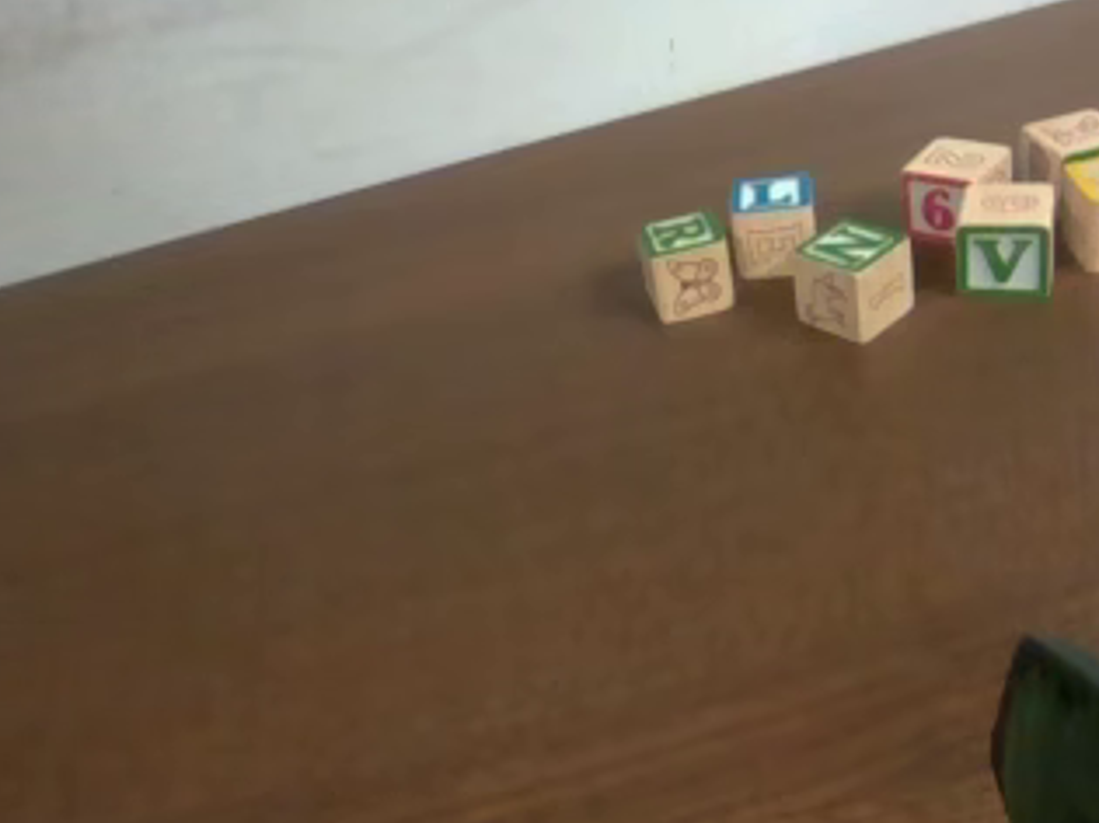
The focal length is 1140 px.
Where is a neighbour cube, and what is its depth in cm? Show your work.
Position in the image: (853, 263)
Opposite edges: (853, 221), (853, 340)
Apparent size = 340 - 221 = 119 px
Physical size ≈ 4.3 cm
Distance = focal length * physical size / apparent size = 1140 * 4.3 / 119 = 41.2 cm
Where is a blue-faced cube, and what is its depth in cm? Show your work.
Position in the image: (776, 200)
Opposite edges: (772, 176), (772, 277)
Apparent size = 277 - 176 = 101 px
Physical size ≈ 4.0 cm
Distance = focal length * physical size / apparent size = 1140 * 4.0 / 101 = 45.1 cm
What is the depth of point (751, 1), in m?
0.59
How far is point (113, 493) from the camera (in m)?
0.44
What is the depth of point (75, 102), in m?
0.59
